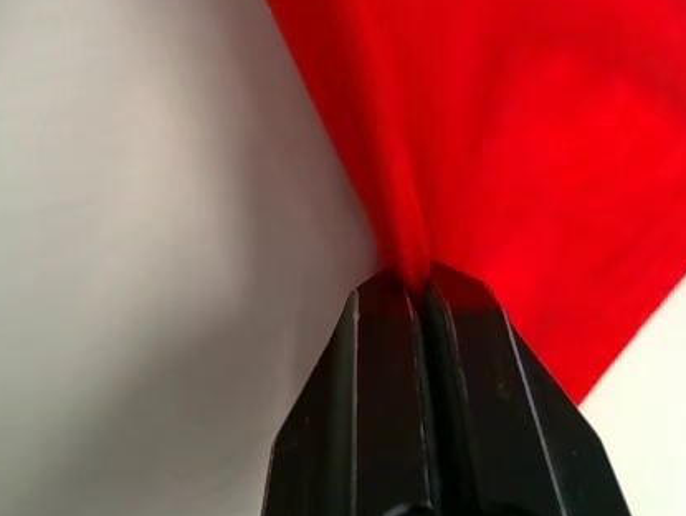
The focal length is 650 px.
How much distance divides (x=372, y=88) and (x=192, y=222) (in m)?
0.031

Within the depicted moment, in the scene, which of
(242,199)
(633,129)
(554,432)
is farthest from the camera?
(633,129)

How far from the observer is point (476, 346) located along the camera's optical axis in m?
0.070

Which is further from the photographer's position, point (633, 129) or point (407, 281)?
point (633, 129)

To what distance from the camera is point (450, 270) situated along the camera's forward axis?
8.0 cm

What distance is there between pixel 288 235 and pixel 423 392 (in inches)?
1.41

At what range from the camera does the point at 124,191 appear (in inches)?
3.30

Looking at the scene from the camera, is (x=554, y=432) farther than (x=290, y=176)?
No

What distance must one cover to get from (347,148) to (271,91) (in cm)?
1.4

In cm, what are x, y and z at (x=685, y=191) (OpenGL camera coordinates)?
(7.5, 1.5, -13.7)

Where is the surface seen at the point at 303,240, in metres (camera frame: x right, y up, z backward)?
(-0.006, 0.003, -0.096)

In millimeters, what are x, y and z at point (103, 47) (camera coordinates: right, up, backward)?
(-31, 27, -82)

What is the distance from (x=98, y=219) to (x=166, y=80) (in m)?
0.021

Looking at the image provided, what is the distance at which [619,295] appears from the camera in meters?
0.125

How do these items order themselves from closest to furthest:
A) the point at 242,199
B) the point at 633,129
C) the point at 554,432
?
the point at 554,432 < the point at 242,199 < the point at 633,129

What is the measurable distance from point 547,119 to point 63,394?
0.295 feet

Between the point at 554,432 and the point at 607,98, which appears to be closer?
the point at 554,432

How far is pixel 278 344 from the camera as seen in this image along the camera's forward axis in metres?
0.093

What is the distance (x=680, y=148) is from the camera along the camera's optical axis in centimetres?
13.5

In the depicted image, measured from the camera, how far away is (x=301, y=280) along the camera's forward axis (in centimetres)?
9.5

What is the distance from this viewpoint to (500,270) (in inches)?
4.31

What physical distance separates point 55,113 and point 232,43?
26 mm

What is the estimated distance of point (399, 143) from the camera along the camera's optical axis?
92 millimetres
